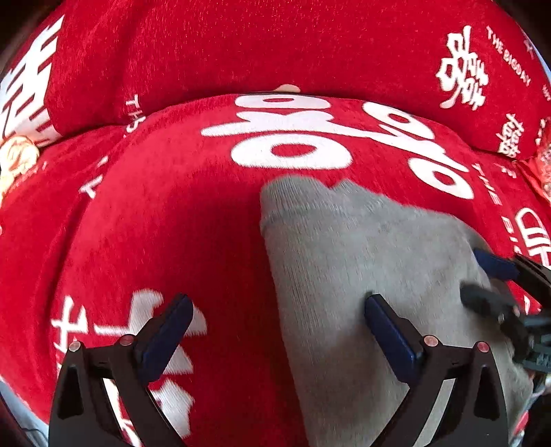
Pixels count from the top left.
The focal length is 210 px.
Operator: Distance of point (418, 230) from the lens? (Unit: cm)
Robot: 12.9
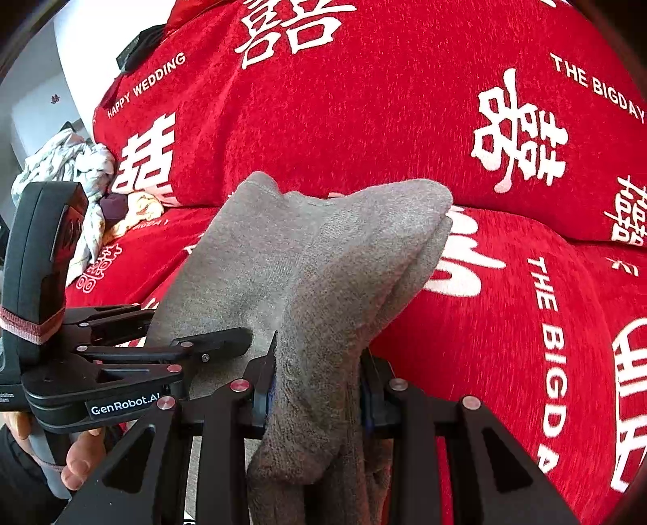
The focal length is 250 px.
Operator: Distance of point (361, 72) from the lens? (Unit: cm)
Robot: 28.5
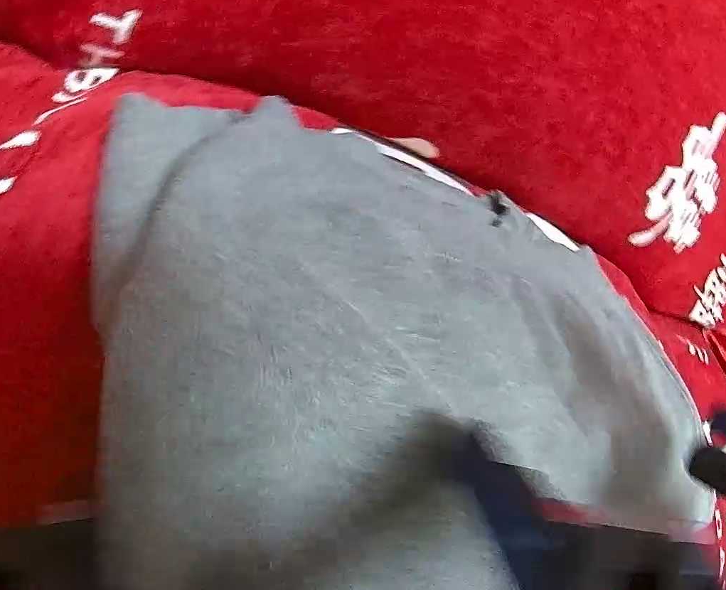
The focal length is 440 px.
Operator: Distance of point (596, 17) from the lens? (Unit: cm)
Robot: 26.0
